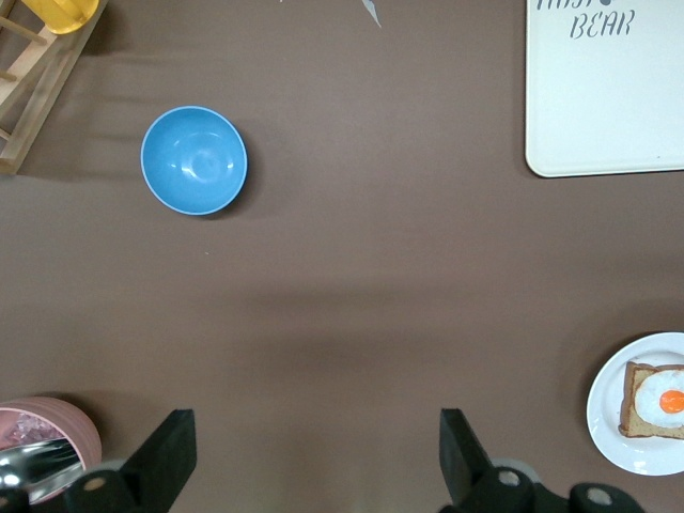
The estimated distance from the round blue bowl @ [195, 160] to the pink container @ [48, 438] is 45.3cm.
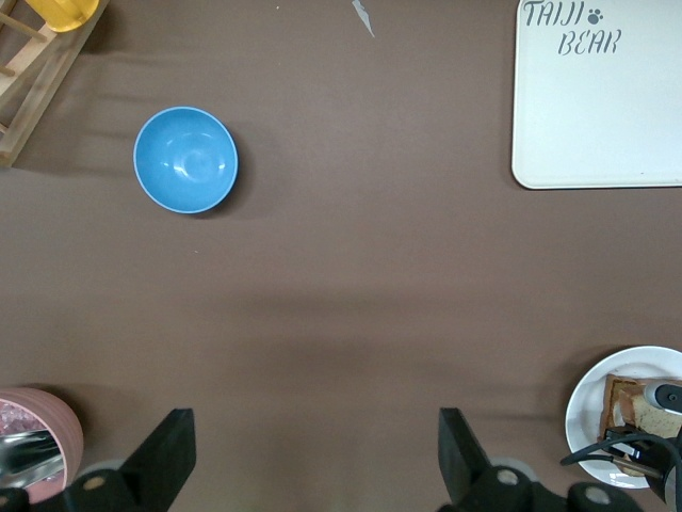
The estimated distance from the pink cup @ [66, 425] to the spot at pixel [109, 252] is 24.7cm.
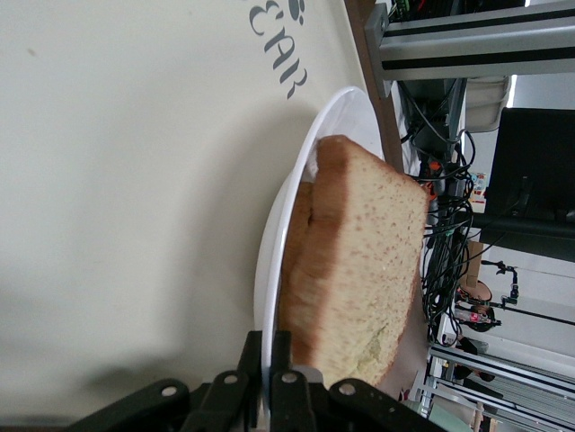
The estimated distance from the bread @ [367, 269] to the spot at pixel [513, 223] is 86.4cm.
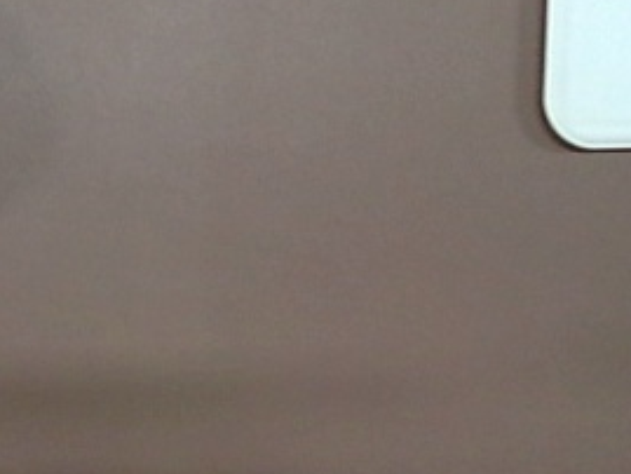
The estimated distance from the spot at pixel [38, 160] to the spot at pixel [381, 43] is 22.7cm.
